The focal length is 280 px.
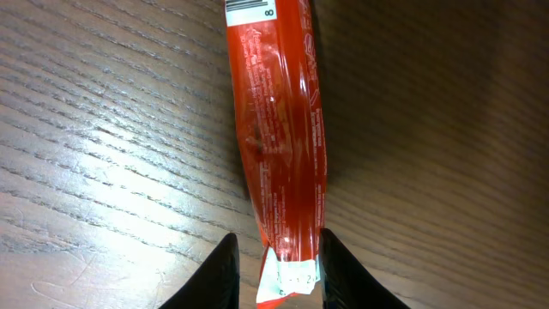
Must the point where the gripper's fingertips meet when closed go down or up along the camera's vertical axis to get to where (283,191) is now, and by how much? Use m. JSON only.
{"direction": "up", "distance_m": 0.022}

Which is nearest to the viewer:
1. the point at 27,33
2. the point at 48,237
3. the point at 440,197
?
the point at 27,33

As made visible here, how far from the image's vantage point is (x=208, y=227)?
0.116 m

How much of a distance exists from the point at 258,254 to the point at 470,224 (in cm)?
10.6

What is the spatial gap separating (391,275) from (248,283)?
0.238 ft

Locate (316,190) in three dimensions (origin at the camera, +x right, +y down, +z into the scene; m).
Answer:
(0.015, 0.013, 0.096)

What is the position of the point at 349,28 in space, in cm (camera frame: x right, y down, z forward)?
(2.7, -4.4, 9.8)

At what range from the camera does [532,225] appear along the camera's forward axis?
14.3cm

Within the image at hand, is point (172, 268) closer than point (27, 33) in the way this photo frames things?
No

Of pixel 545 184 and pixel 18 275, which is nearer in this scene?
pixel 18 275

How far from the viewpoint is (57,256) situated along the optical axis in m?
0.110

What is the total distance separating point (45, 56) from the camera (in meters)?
0.087

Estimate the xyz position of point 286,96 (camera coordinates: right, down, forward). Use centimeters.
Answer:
(0.5, -1.7, 8.5)

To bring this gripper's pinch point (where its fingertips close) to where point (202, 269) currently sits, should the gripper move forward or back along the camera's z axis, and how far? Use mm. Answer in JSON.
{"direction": "back", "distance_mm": 25}

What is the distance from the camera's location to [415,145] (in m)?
0.118

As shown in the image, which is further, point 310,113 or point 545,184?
point 545,184

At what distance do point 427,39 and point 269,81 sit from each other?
66mm

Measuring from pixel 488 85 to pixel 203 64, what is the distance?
0.114 meters

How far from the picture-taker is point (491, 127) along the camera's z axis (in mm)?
120

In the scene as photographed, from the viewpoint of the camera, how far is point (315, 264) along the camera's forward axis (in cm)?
10.1

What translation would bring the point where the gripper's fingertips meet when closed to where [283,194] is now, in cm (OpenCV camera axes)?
(0.4, -2.1, -0.2)

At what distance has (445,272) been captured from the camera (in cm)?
14.5

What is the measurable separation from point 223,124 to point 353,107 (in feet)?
0.165

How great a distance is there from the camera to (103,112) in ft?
0.312

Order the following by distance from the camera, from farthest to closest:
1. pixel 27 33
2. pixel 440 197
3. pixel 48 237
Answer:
1. pixel 440 197
2. pixel 48 237
3. pixel 27 33

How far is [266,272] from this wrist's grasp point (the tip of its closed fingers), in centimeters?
1.4

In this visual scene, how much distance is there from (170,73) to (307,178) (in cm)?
5.9
